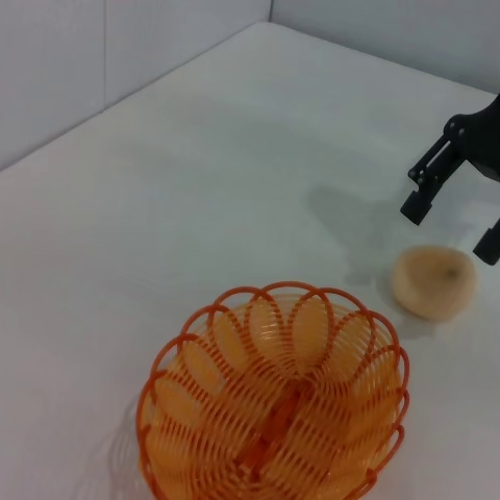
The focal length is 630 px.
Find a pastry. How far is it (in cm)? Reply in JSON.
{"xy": [435, 281], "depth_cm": 50.0}
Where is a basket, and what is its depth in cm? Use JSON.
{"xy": [278, 406], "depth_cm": 39.6}
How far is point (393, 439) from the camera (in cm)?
39.3
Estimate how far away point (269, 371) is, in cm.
41.5
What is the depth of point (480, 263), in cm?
55.8
